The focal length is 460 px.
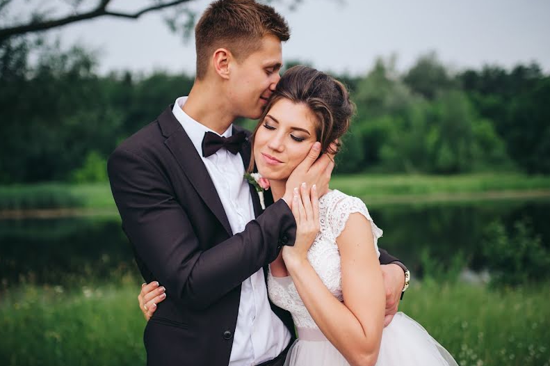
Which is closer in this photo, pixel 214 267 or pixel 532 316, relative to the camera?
pixel 214 267

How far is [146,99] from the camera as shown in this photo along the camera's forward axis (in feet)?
154

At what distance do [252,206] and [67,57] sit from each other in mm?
6085

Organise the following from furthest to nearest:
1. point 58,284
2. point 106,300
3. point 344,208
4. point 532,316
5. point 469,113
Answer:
point 469,113
point 58,284
point 106,300
point 532,316
point 344,208

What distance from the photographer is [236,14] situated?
8.29ft

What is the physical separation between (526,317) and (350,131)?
4.49 metres

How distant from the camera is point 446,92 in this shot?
1797 inches

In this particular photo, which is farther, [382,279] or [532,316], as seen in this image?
[532,316]

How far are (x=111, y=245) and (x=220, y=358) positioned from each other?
15.8 m

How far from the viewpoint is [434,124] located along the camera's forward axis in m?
44.7

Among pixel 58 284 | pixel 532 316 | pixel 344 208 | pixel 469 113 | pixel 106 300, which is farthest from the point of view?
pixel 469 113

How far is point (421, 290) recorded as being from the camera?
7.38 meters

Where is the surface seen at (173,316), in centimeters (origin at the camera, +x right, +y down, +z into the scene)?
(-50, 65, 225)

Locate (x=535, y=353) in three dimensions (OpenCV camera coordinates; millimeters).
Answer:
(2620, 1713, 4669)

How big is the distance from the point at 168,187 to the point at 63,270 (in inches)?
470

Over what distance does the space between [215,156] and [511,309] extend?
5.45 meters

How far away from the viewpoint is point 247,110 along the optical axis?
2.58m

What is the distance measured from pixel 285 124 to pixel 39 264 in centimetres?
1365

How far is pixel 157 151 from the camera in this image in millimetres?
2232

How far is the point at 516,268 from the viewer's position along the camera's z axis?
871cm

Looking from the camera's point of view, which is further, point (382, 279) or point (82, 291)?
point (82, 291)

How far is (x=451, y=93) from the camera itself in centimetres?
4238

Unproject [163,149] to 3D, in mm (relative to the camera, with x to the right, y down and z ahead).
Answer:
(-552, -166, 2263)
